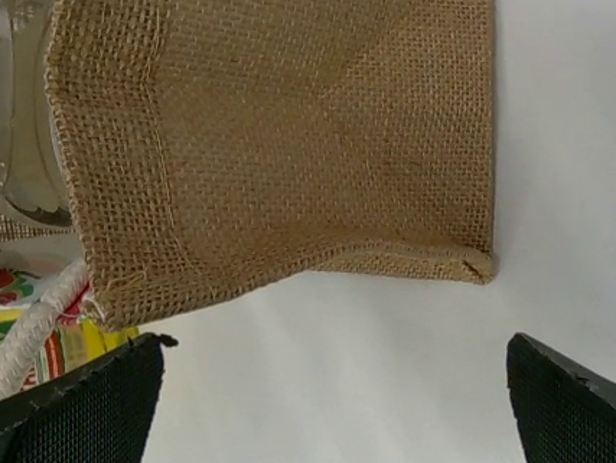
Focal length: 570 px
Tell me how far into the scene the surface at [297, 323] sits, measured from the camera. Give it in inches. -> Roughly 12.1 inches.
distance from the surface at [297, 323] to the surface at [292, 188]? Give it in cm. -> Roughly 15.9 centimeters.
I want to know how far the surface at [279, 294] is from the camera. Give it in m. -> Roughly 0.318 meters.
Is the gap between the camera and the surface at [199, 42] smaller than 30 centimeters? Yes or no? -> Yes.
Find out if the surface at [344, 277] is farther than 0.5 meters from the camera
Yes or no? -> No.
